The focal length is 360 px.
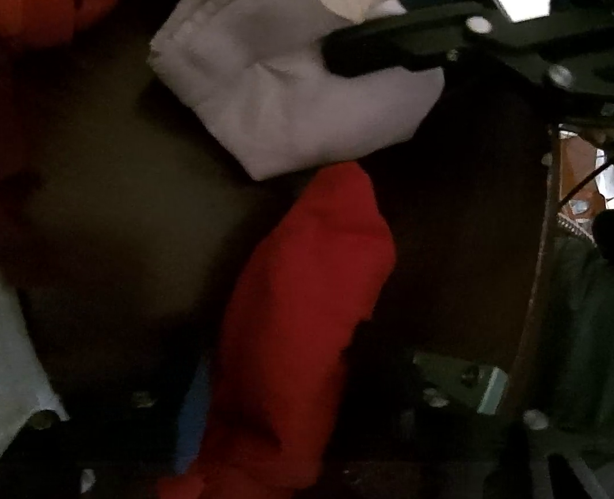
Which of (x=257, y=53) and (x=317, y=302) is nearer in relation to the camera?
(x=257, y=53)

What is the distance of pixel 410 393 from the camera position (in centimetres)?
8.2

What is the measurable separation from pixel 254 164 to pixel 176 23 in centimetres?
5.3

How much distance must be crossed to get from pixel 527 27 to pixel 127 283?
14.3 cm

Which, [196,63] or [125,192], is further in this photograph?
[125,192]

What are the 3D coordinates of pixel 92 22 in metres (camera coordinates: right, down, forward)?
(-0.080, -0.086, 0.094)

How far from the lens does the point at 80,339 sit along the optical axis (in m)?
0.098

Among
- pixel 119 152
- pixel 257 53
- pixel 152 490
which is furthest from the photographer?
pixel 119 152

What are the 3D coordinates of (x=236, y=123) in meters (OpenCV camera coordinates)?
(-0.021, -0.039, 0.102)

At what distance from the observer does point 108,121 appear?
0.103 metres

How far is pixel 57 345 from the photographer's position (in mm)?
93

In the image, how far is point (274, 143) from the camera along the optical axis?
0.106 meters

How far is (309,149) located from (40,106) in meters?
0.096

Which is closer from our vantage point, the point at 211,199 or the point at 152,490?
the point at 152,490

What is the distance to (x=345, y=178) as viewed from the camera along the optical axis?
0.401ft

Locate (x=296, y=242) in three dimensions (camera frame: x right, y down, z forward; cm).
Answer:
(-0.3, -0.2, 11.3)

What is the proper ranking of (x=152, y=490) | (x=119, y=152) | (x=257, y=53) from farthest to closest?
1. (x=119, y=152)
2. (x=257, y=53)
3. (x=152, y=490)

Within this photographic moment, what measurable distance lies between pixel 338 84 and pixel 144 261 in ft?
0.277

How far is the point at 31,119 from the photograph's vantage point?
86mm

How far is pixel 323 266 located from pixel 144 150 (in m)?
0.074

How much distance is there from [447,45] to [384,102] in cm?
3.0

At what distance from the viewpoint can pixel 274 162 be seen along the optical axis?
0.376 ft

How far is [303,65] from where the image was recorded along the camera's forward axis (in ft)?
0.276
